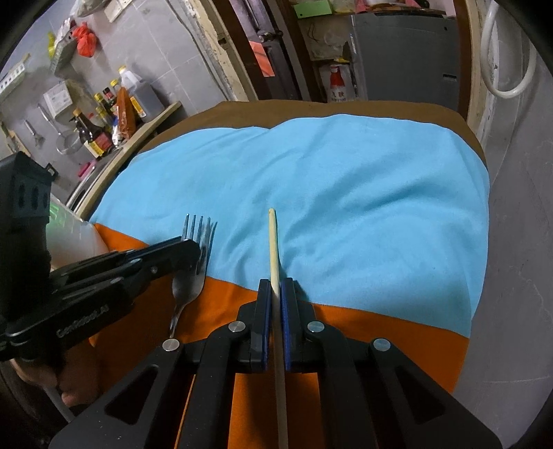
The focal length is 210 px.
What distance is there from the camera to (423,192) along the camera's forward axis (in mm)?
108

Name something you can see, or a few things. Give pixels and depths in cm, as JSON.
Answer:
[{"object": "pale wooden chopstick", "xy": [273, 242], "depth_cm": 13.1}, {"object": "fork", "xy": [196, 238], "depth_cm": 16.3}, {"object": "blue cloth", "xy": [345, 192], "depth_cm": 12.9}]

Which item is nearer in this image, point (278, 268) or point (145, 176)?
point (278, 268)

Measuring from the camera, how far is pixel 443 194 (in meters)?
0.102

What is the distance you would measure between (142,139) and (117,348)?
23.78 inches

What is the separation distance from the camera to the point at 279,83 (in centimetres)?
105.5

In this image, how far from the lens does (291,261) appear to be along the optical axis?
12.6 cm

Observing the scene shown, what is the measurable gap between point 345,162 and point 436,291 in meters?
0.100

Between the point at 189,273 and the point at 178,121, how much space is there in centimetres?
75.1

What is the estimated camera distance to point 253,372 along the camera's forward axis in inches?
2.61

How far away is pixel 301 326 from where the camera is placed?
8.2cm

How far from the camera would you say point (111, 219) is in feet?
0.754

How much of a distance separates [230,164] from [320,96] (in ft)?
5.990

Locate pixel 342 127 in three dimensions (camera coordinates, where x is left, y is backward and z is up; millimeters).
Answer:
(-53, -147, 80)

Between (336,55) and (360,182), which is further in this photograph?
(336,55)

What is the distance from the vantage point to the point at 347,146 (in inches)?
5.44

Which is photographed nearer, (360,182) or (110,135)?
(360,182)

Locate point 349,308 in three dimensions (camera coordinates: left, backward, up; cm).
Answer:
(-4.0, -10.2, -4.1)
